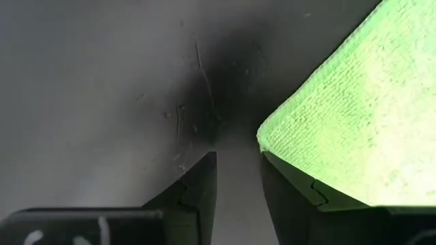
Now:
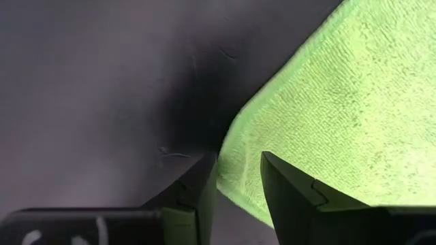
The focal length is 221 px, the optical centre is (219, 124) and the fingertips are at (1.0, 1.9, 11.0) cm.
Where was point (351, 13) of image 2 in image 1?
[368, 36]
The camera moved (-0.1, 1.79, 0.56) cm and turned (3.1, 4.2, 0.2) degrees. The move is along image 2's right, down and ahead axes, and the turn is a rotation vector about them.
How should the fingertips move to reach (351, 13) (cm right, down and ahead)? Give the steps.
Match in image 1: (368, 36)
Lens distortion: small
Corrected for the turn = (368, 36) rotated by (-3.1, -4.2, -0.2) degrees = (343, 53)
Parallax in y = 53 - 13 = 40 px
Pixels from centre = 53 - 124 = -71 px
Depth = (focal length · move down - pixels from centre · move ahead) / parallax = (221 · 1.79 - (-71) · 0.56) / 40 = (395.59 - (-39.76)) / 40 = 435.35 / 40 = 10.9 cm
Right of the camera ≈ 6.6 cm
Down from the camera ≈ -5.6 cm
Offset = (right, down, depth) - fingertips = (6.6, -5.6, 10.9) - (1.0, 1.9, 11.0) = (5.6, -7.5, -0.1) cm
Between the fingers? no
